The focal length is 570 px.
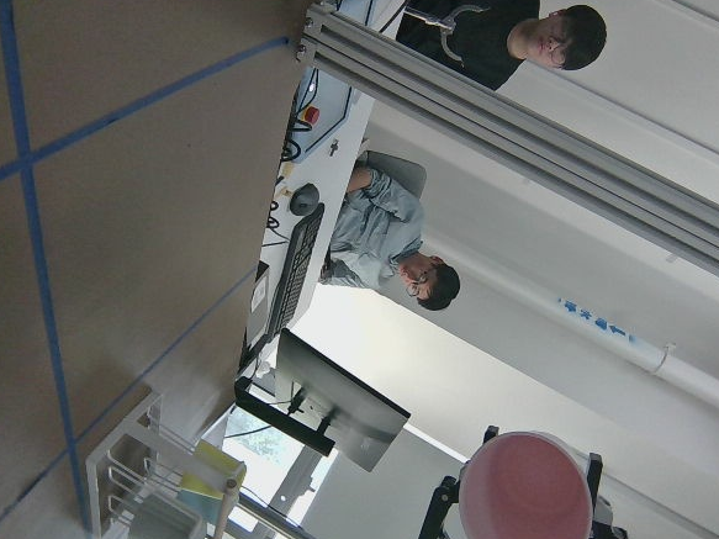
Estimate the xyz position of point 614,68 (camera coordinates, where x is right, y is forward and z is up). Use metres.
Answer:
(1.019, 2.298, 0.802)

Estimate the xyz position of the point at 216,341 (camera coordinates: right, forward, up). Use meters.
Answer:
(-0.238, 0.951, -0.119)

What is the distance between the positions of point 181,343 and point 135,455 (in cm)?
19.1

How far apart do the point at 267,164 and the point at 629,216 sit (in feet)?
1.482

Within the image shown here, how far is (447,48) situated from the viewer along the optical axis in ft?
6.283

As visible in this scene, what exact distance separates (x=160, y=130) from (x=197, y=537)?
0.536 metres

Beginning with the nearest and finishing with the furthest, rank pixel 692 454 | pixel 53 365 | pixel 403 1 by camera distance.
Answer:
pixel 53 365 < pixel 403 1 < pixel 692 454

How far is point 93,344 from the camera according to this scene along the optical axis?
59.7 cm

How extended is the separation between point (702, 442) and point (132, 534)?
8.195 ft

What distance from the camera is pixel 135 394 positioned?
756 mm

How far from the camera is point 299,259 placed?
59.04 inches

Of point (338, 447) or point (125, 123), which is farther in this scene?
point (338, 447)

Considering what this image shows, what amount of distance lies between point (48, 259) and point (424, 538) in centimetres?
38.1

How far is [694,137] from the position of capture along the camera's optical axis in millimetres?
2305

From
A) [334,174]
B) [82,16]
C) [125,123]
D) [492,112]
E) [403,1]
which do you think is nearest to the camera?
[82,16]

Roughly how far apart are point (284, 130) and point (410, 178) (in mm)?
1499

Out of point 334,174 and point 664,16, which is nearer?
point 334,174

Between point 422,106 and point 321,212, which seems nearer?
point 422,106

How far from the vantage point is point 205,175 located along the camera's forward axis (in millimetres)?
639

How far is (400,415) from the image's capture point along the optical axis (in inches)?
44.67

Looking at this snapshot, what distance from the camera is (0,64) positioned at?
0.342 metres

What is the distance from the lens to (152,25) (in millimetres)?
443

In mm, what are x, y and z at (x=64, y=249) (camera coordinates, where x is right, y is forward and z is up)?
(-247, 481, 17)
